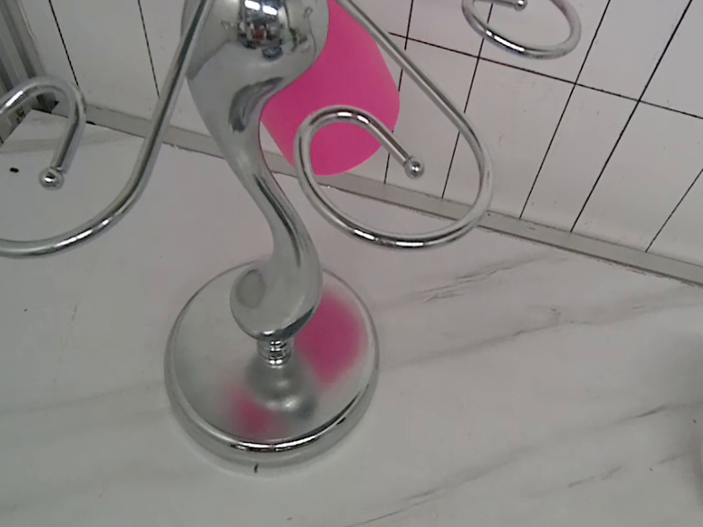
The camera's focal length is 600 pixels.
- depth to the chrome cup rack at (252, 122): 266 mm
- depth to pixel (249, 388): 416 mm
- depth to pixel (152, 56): 532 mm
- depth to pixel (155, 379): 432 mm
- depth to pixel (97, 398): 422 mm
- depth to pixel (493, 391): 447 mm
